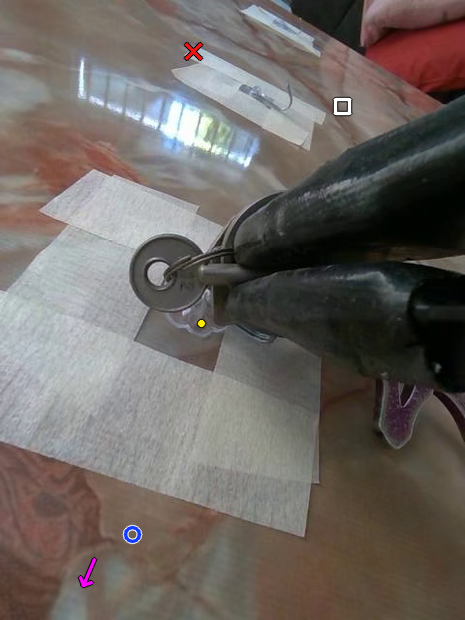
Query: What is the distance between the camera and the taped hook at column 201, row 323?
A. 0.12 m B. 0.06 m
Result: A
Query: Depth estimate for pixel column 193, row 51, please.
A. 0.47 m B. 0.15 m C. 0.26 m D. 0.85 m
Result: C
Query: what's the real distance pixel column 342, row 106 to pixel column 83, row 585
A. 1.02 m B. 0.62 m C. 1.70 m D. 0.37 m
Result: D
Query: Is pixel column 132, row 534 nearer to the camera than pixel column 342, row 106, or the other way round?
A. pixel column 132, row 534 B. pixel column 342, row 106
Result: A
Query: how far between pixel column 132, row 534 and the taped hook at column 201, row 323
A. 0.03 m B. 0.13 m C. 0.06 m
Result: C
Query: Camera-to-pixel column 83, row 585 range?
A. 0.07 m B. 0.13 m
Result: A
